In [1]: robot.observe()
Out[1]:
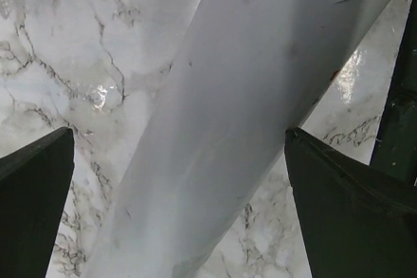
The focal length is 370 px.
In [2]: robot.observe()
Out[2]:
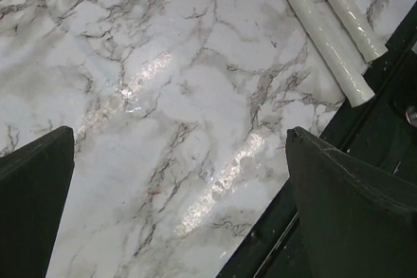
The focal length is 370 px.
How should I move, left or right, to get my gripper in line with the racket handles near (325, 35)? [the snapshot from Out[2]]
For the racket handles near (325, 35), it's right.
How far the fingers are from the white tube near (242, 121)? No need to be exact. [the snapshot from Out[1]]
The fingertips are 3 centimetres from the white tube near (242, 121).
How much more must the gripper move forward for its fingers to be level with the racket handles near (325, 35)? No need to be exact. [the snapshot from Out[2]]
Something like 26 centimetres.
